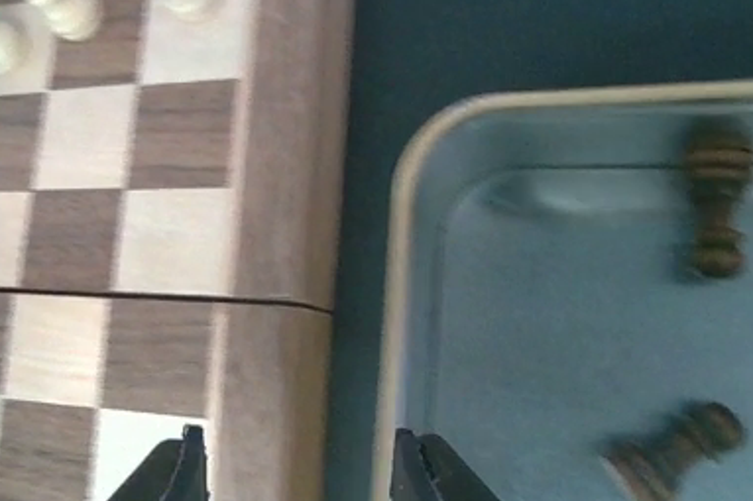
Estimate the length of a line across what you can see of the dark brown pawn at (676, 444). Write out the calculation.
True size ≈ 2.7 cm
Edge pixels: (626, 488), (723, 405)
Size in the image = sqrt((723 - 626)^2 + (488 - 405)^2) = 128 px
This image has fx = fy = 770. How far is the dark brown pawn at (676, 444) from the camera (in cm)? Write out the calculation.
Distance from the camera = focal length * true size / size in the image = 770 * 2.7 / 128 = 16.2 cm
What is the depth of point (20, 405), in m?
0.202
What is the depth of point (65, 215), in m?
0.210
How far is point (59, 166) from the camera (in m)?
0.215
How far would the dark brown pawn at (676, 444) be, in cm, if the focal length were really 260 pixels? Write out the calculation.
Distance from the camera = focal length * true size / size in the image = 260 * 2.7 / 128 = 5.5 cm
